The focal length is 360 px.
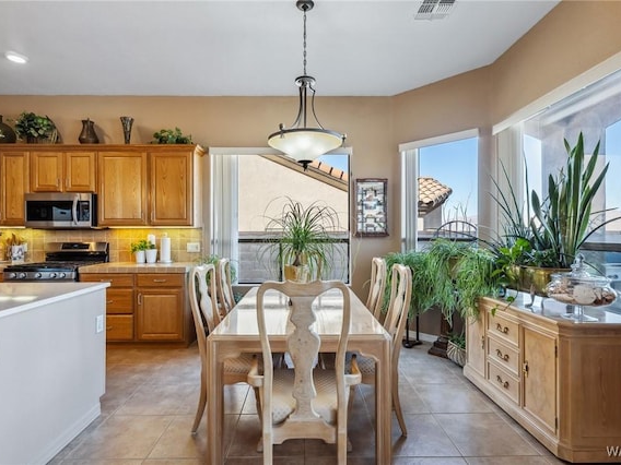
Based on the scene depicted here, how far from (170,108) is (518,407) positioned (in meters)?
4.62

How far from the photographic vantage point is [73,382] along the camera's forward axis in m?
2.23

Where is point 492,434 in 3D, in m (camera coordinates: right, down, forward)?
(1.13, 1.26, 2.19)

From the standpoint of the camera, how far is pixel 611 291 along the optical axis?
1.94m

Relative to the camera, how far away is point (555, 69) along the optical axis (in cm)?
270

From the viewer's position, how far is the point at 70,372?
86.6 inches

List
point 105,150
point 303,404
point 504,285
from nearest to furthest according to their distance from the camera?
point 303,404, point 504,285, point 105,150

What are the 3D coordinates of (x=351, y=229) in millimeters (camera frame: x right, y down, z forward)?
(511, -35, 4412)

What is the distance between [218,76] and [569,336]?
3862 mm

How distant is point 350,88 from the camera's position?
165 inches

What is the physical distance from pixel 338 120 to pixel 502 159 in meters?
1.94

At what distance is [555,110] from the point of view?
2.87 meters

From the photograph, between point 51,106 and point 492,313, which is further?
point 51,106

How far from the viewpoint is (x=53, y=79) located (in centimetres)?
400

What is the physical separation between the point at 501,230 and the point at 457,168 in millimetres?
871

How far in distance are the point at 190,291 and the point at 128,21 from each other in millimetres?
2330

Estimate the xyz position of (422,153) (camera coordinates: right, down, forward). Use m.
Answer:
(1.32, -0.93, 4.17)

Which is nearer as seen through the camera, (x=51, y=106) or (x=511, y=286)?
(x=511, y=286)

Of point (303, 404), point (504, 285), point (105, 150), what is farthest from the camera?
point (105, 150)

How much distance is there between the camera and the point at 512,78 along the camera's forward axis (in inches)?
128

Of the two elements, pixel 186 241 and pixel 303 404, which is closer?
pixel 303 404

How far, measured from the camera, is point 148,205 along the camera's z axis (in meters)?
4.14

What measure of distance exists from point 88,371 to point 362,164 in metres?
3.41
